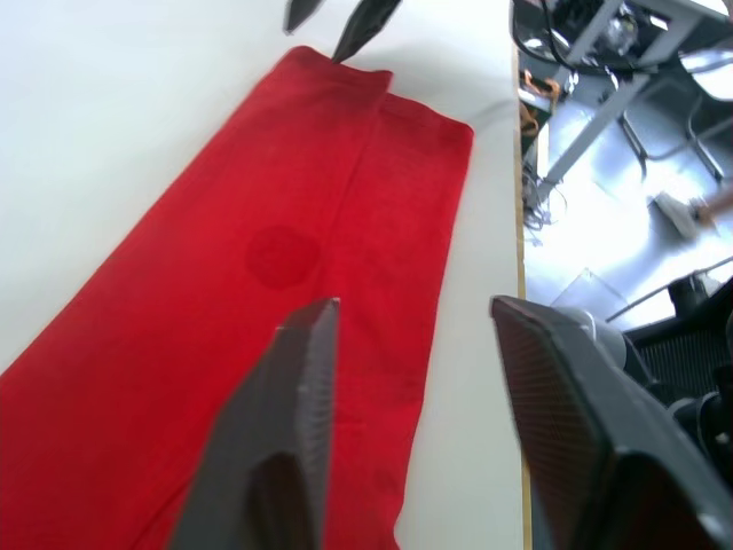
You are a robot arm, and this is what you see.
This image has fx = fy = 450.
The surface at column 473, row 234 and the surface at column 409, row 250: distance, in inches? 2.0
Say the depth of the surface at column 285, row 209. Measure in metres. 0.239
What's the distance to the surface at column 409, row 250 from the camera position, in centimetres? 24.4
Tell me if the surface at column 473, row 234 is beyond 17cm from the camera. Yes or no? Yes.
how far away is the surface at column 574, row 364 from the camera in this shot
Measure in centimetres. 6.6
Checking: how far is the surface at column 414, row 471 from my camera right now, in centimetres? 17.5
